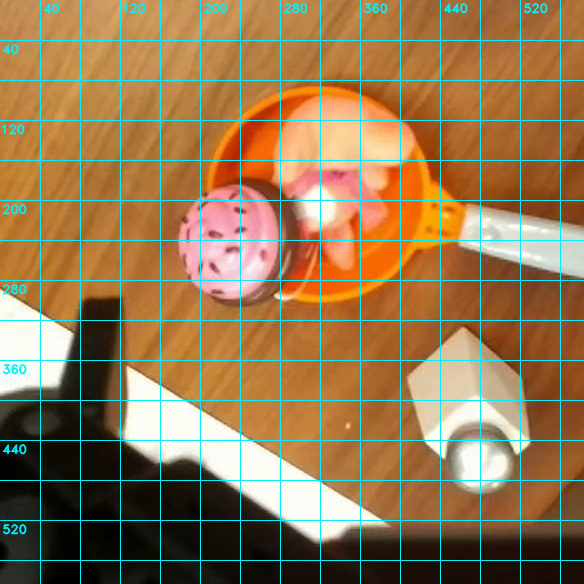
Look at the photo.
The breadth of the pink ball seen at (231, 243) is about 4.4 centimetres.
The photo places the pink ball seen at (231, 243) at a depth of 32.9 centimetres.
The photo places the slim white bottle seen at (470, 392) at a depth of 35.0 centimetres.
